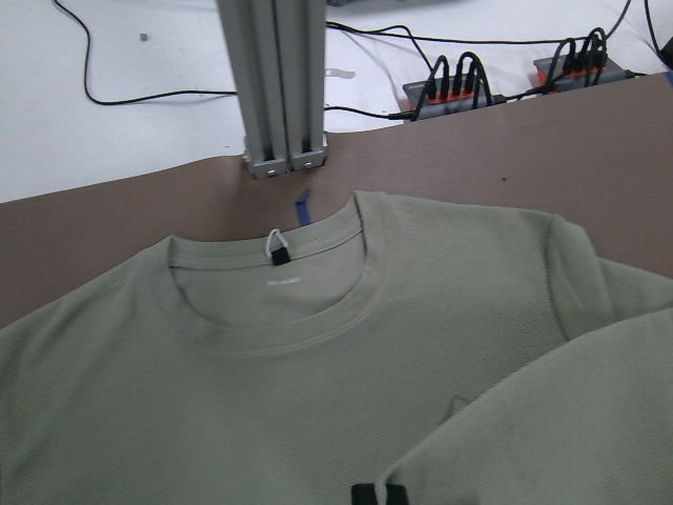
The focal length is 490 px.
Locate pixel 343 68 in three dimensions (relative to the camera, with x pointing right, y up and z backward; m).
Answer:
(0.007, 0.231, -0.617)

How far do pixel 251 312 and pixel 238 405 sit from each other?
70mm

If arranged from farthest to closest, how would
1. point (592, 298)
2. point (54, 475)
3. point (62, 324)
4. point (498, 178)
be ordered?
point (498, 178) → point (592, 298) → point (62, 324) → point (54, 475)

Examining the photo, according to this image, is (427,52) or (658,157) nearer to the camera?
(658,157)

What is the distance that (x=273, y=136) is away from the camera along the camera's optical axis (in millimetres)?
379

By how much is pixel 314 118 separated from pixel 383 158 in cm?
9.4

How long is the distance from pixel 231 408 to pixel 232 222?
15.1 centimetres

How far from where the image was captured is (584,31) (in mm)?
660

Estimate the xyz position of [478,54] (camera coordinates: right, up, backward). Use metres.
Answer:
(0.184, 0.257, -0.636)

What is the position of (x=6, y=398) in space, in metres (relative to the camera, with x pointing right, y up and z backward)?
(-0.239, -0.106, -0.349)

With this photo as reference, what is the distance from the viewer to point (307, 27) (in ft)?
0.967

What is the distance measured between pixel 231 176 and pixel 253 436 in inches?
8.50

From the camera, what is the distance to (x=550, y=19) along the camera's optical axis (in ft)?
2.188

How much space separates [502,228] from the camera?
42.0 centimetres

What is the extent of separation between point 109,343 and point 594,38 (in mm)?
599

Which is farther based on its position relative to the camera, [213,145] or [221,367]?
[213,145]

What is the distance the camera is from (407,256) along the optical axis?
40.6 cm

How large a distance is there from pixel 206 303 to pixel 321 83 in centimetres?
18.8

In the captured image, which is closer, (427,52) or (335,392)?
(335,392)

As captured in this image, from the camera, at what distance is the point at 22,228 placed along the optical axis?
40.2cm

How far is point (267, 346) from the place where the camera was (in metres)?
0.373

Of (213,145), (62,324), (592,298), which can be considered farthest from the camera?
(213,145)

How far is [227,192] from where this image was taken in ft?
1.384
